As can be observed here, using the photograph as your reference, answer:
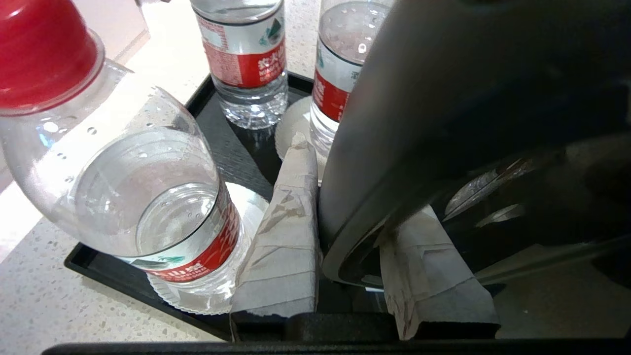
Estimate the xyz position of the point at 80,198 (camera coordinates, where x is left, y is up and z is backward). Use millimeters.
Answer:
(67, -6, -89)

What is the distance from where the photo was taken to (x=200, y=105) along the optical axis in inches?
11.78

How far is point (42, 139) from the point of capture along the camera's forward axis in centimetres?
7.5

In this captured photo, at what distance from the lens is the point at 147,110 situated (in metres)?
0.10

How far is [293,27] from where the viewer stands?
1.195 ft

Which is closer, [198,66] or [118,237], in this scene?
[118,237]

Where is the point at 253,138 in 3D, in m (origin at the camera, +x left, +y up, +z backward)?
(0.056, 0.036, -0.281)

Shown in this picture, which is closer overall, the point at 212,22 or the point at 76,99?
the point at 76,99

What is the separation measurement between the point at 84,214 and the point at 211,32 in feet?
0.47

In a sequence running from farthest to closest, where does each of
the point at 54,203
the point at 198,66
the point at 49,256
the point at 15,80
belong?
the point at 198,66 → the point at 49,256 → the point at 54,203 → the point at 15,80

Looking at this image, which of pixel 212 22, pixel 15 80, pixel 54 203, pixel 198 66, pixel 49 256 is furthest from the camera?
pixel 198 66

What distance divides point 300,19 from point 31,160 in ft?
1.15

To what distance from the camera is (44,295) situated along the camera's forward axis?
22.2 centimetres

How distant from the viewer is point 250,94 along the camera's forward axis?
0.800 feet

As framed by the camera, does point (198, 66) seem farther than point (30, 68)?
Yes

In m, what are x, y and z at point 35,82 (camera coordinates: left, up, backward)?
(0.061, 0.021, -0.068)

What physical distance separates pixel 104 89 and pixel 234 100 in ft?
0.56

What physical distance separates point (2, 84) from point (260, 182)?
20.1 centimetres

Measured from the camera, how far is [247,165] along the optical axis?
271mm

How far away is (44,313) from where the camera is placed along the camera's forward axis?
216mm

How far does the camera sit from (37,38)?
6.5 cm

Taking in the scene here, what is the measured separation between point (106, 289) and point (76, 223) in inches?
6.59

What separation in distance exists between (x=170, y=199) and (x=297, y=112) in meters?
0.18
